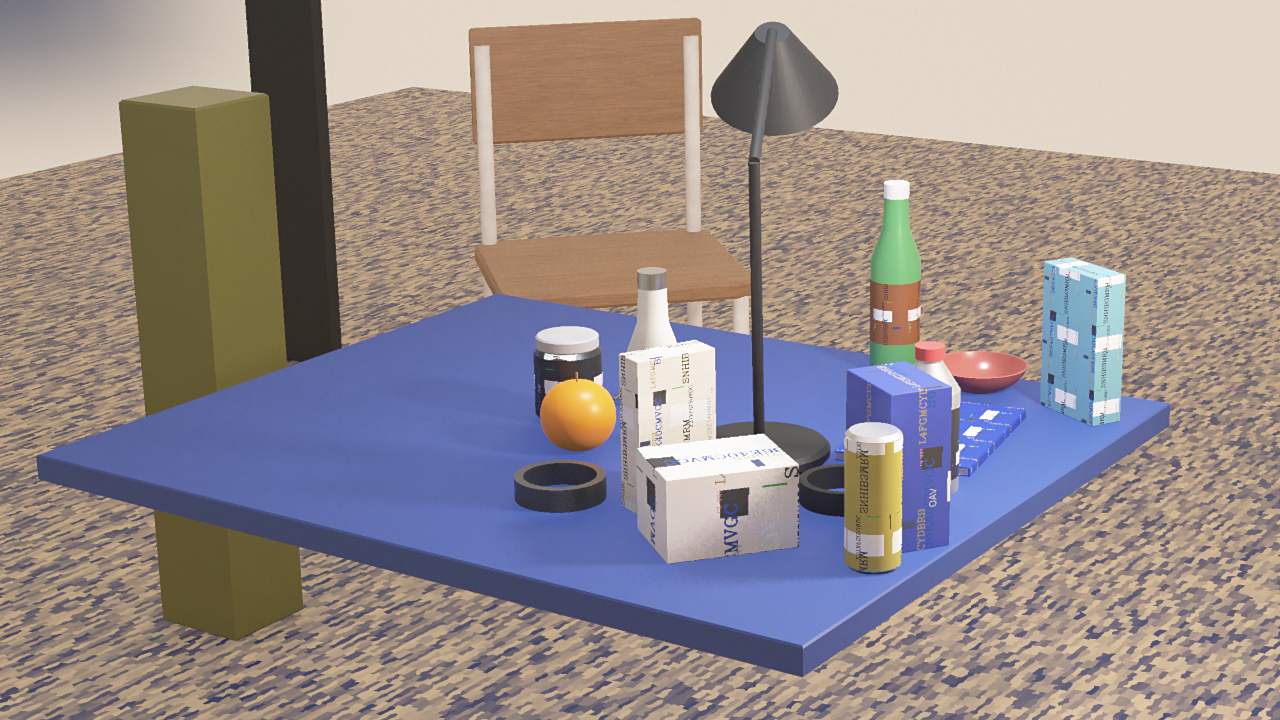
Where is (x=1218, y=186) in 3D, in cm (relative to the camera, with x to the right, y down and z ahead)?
(169.9, -51.0, 659.8)

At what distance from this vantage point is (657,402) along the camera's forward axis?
2.221 m

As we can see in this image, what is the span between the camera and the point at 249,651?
11.424ft

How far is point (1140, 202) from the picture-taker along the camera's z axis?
6.413m

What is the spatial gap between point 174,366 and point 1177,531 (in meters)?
1.731

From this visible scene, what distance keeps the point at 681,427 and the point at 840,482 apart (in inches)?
7.37

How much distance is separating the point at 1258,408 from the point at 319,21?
2110 millimetres

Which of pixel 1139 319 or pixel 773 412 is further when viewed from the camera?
pixel 1139 319

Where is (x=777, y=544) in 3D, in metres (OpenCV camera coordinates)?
(0.131, 0.176, 2.147)

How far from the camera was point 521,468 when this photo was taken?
91.34 inches

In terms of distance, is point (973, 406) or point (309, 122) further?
point (309, 122)

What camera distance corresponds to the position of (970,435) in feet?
7.999

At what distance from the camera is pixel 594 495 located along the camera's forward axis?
7.454 feet

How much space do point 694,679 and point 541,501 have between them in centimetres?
115.3

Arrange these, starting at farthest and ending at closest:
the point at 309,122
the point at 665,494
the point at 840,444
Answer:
the point at 309,122
the point at 840,444
the point at 665,494

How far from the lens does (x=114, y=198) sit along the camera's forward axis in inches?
265.94

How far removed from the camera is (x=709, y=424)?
2.260 metres
